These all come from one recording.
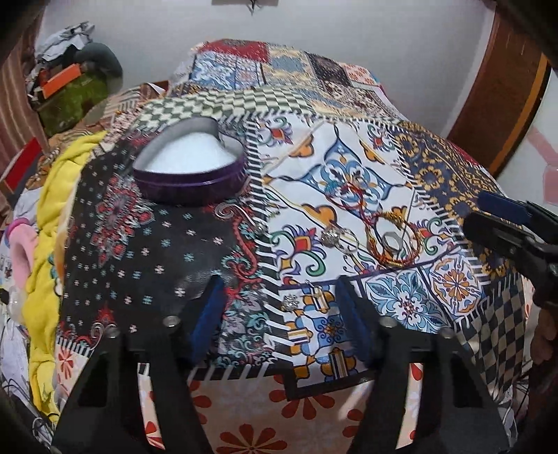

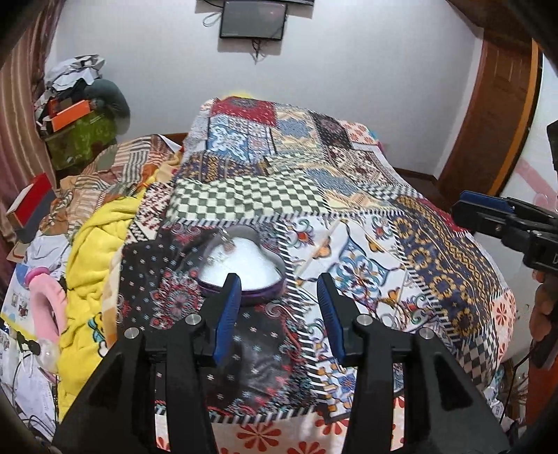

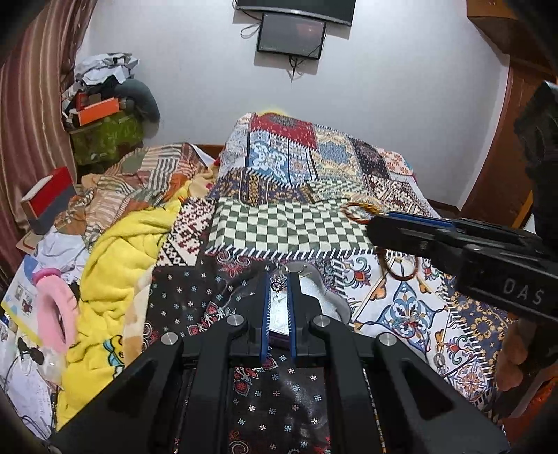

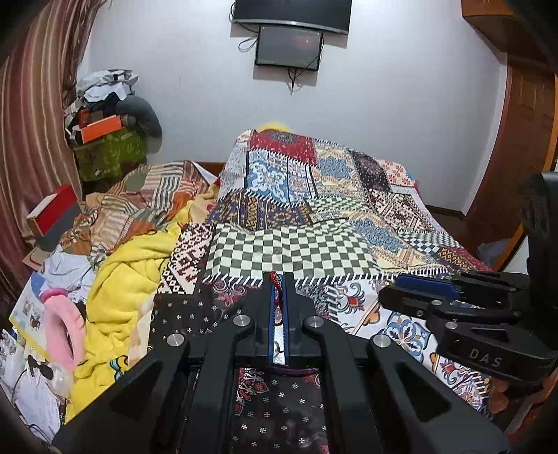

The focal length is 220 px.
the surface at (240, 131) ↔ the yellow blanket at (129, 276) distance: 1318 mm
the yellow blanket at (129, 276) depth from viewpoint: 301 mm
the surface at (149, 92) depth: 1126 mm
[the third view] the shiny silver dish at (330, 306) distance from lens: 213 mm
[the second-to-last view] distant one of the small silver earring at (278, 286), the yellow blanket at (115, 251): The yellow blanket
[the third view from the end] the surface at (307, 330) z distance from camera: 214 mm
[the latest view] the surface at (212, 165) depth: 893 mm
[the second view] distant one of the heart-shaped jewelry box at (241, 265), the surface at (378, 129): The surface at (378, 129)
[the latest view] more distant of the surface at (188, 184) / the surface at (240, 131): The surface at (240, 131)
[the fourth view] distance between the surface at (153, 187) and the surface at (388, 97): 1568 mm
